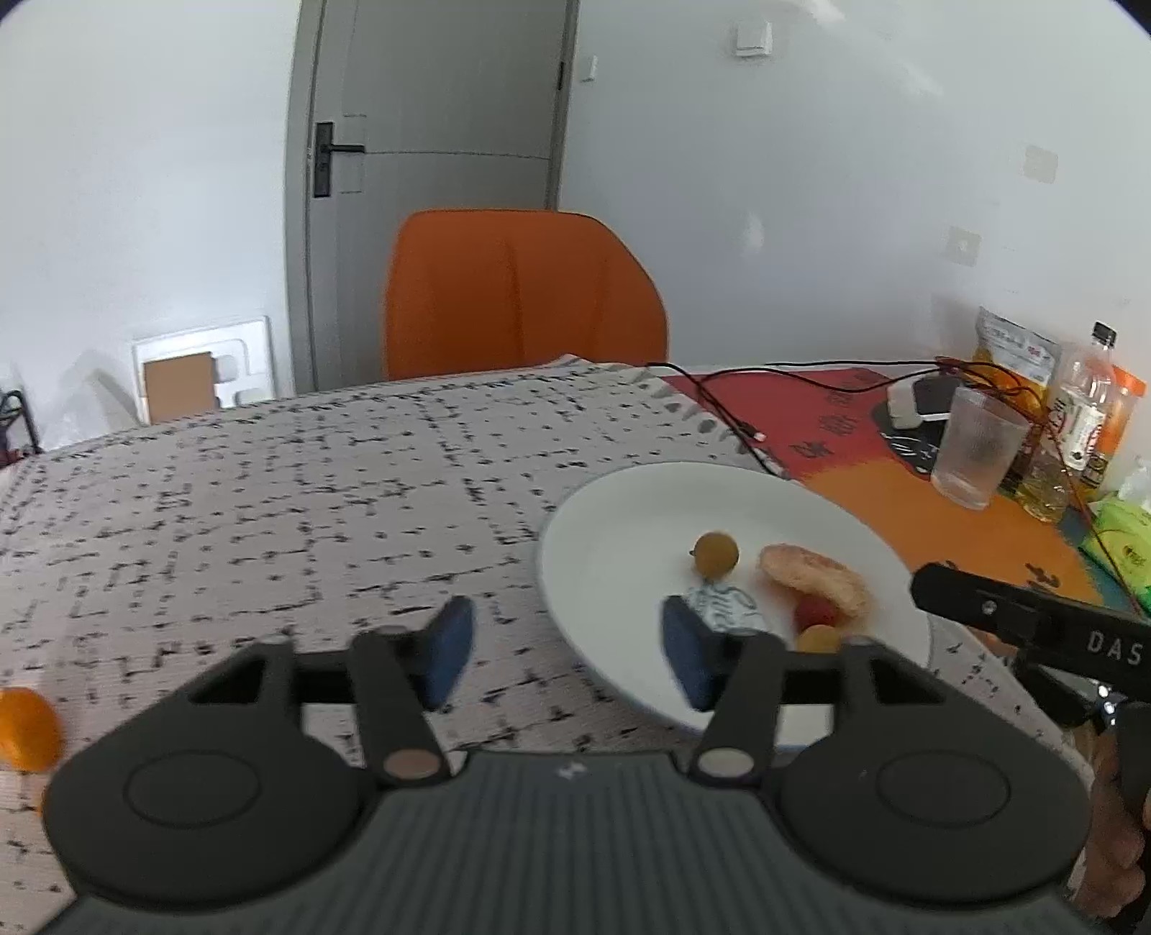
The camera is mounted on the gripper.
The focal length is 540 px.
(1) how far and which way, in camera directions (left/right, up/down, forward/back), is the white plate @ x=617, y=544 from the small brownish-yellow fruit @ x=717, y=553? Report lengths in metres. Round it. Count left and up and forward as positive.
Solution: (0.05, 0.00, 0.02)
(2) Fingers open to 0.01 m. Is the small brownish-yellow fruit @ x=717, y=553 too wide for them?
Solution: Yes
